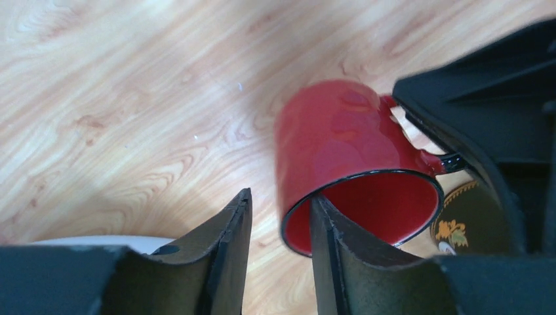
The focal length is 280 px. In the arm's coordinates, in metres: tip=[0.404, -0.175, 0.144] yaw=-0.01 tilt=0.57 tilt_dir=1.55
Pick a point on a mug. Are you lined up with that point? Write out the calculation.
Mug: pixel (348, 157)
Going straight down, the gripper lands at: (280, 193)
Gap right in the picture: about 0.031 m
Gap up in the picture: about 0.024 m
Picture right, in the arm's axes = (cos(yaw), sin(yaw)) = (cos(-0.01), sin(-0.01)) = (1.000, -0.010)
Picture up, in the arm's axes = (-sin(yaw), cos(yaw)) = (0.010, 1.000)
Move = gap right * picture right + gap up * picture up = 0.031 * (1.000, -0.010) + 0.024 * (0.010, 1.000) = (0.031, 0.024) m
Goal = tip + move = (0.404, -0.175) + (0.031, 0.024) = (0.435, -0.151) m
Distance to move = sqrt(0.031^2 + 0.024^2) = 0.039 m
Lined up (within 0.02 m)? 0.039 >= 0.02, so no
